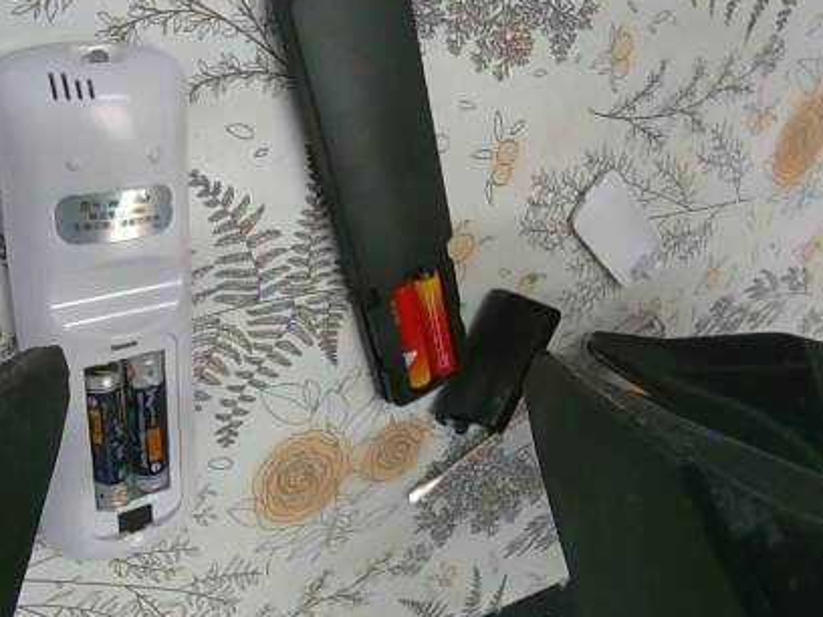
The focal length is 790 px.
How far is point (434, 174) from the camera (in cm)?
24.3
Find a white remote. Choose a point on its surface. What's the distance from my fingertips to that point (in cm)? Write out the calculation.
Where the fingertips would meet: pixel (297, 371), depth ≈ 14.9 cm
White remote: pixel (89, 291), depth ≈ 18.7 cm
Forward = object depth - fingertip depth = 18.7 - 14.9 = 3.8 cm
Right of the fingertips ≈ -5.0 cm
Down from the fingertips ≈ -1.4 cm
Straight-line distance = √(forward² + right² + down²) = √(3.8² + (-5.0)² + (-1.4)²) = 6.4 cm
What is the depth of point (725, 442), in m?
0.10
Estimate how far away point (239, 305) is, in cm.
23.8
